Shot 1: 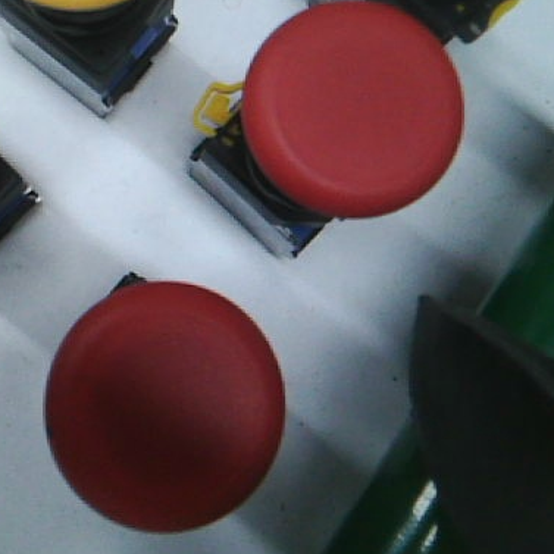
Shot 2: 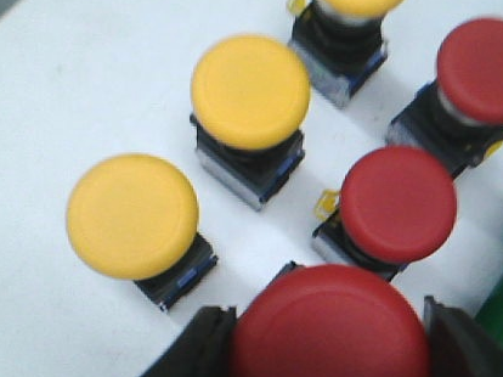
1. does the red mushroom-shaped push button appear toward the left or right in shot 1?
left
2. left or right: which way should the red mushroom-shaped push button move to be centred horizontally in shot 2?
left
